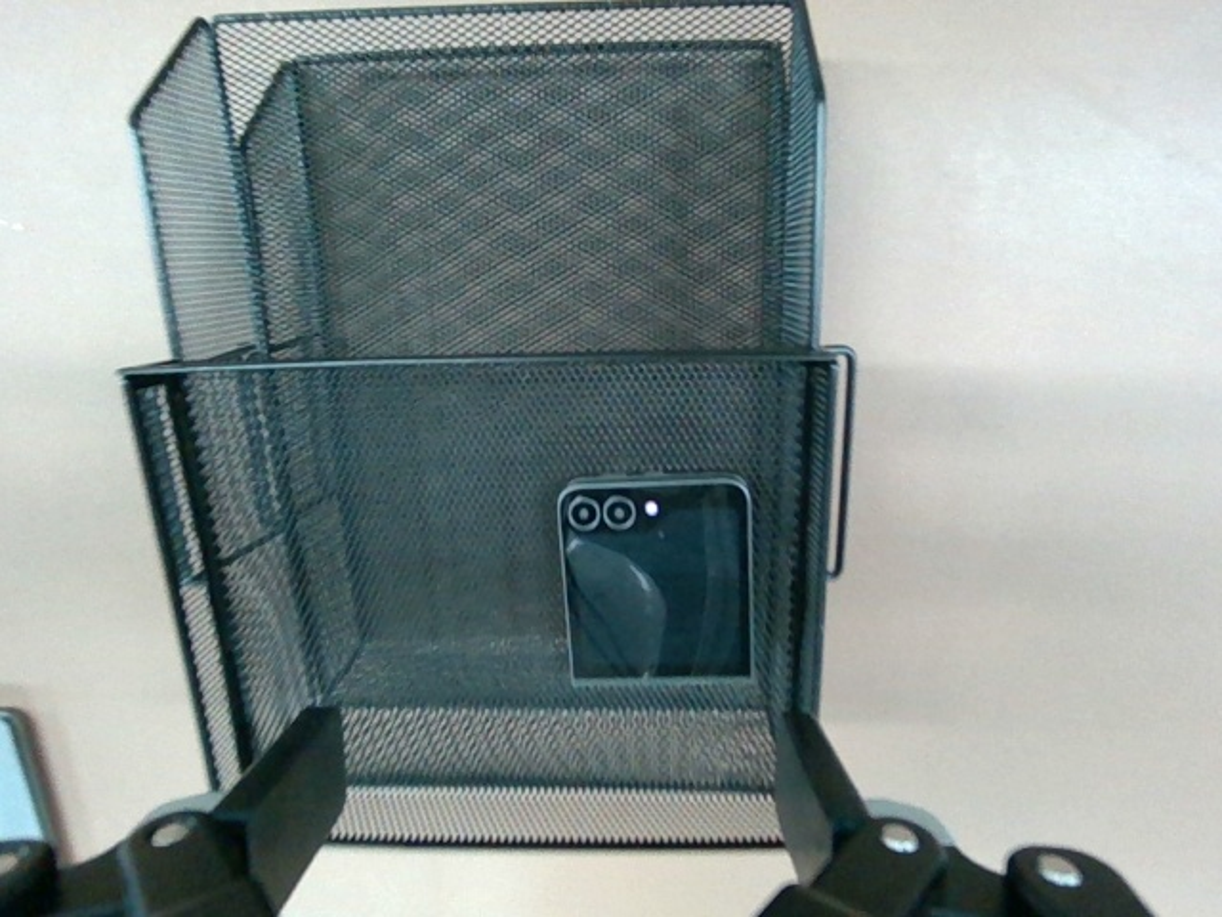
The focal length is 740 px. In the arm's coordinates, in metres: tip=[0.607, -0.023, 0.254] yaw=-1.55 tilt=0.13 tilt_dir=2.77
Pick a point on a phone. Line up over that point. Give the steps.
Phone: pixel (655, 545)
Where the gripper would land: (599, 546)
Gap right in the picture ≈ 0.022 m
Gap up in the picture ≈ 0.001 m
Picture right, in the arm's axes = (cos(yaw), sin(yaw)) = (cos(-1.55), sin(-1.55)) = (0.021, -1.000)
Picture up, in the arm's axes = (-sin(yaw), cos(yaw)) = (1.000, 0.021)
Move = gap right × picture right + gap up × picture up = 0.022 × (0.021, -1.000) + 0.001 × (1.000, 0.021) = (0.001, -0.022) m
New position = tip + move = (0.607, -0.023) + (0.001, -0.022) = (0.608, -0.045) m
Distance to move = √(0.001² + (-0.022)²) = 0.022 m
Already lined up (within 0.02 m)? 0.022 ≥ 0.02, so no
